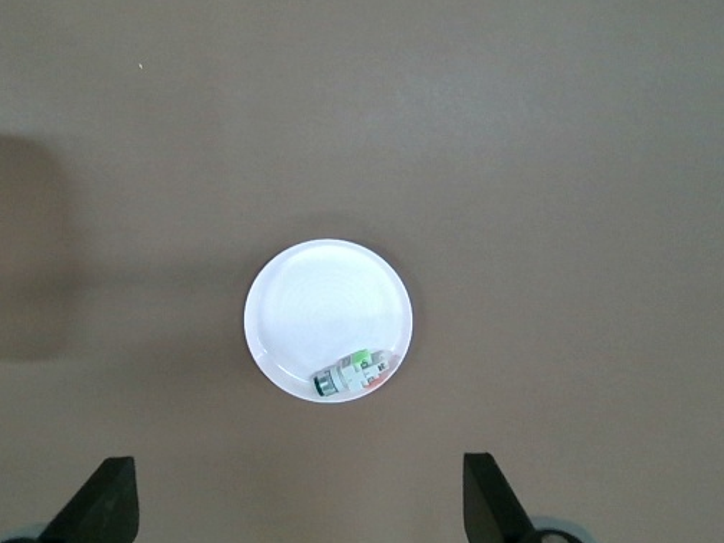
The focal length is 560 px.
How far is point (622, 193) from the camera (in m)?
0.597
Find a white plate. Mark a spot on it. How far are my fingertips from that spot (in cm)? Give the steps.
Where the fingertips would meet: at (299, 466), depth ≈ 16.4 cm
White plate: at (328, 300), depth ≈ 62.0 cm
Ahead = object depth - fingertip depth = 62.0 - 16.4 = 45.6 cm
Right of the fingertips ≈ 0.2 cm
Down from the fingertips ≈ -1.8 cm
Straight-line distance = √(ahead² + right² + down²) = √(45.6² + 0.2² + (-1.8)²) = 45.6 cm
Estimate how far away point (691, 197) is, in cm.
59.6
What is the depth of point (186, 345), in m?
0.635
